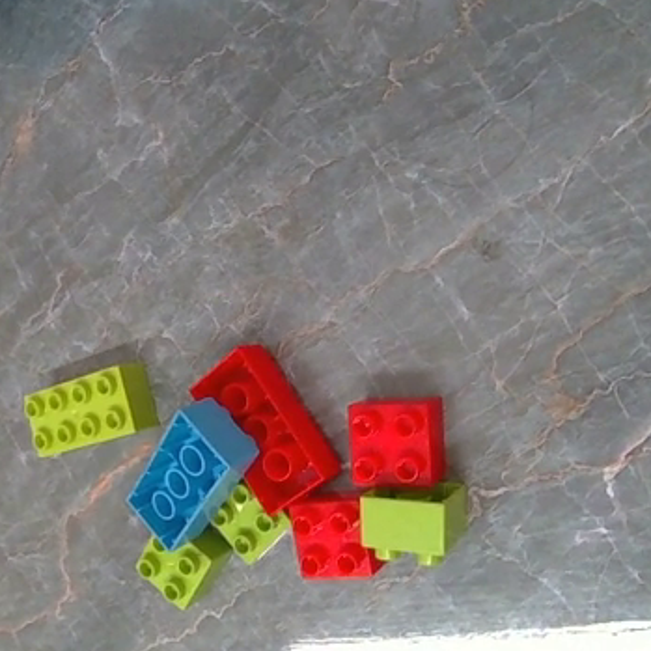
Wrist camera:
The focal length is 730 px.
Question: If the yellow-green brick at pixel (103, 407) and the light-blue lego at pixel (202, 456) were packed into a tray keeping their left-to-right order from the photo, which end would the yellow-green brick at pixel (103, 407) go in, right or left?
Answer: left

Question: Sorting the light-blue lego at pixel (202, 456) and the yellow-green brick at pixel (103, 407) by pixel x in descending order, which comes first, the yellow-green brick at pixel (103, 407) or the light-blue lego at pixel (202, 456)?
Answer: the light-blue lego

